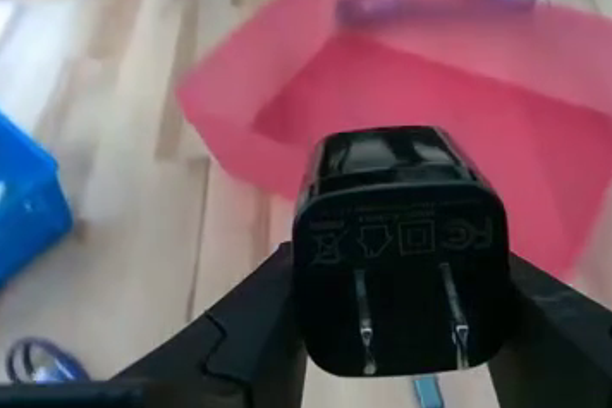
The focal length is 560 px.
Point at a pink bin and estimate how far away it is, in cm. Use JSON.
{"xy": [444, 100], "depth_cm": 41.1}
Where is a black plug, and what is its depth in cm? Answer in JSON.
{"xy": [396, 250], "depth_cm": 8.2}
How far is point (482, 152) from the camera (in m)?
0.376
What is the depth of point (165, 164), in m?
0.396
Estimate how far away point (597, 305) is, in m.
0.078
